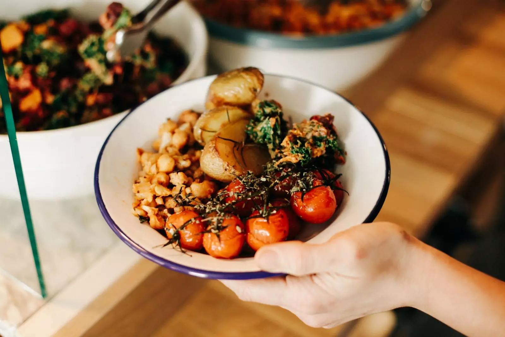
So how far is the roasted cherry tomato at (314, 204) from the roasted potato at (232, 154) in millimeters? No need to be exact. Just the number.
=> 74
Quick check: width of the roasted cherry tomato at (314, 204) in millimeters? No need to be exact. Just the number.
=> 32
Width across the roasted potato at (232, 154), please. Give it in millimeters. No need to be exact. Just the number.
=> 37
